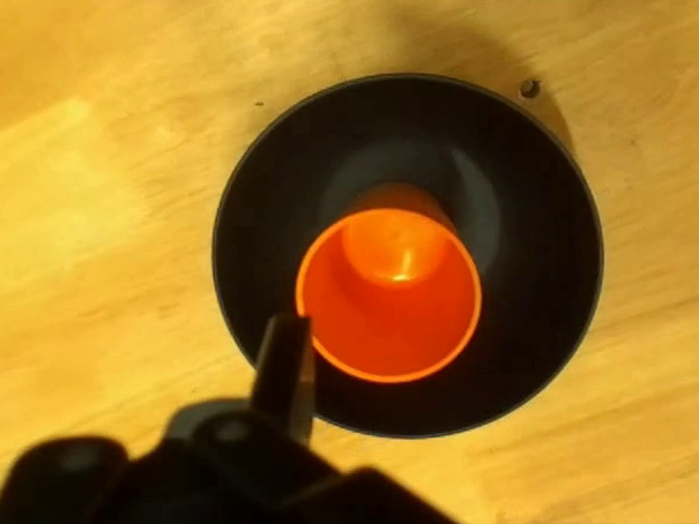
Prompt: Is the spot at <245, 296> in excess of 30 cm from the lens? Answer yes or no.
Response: yes

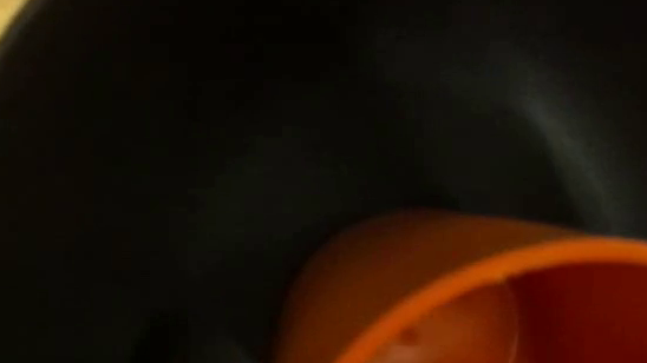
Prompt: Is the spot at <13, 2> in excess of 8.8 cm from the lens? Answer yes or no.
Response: yes

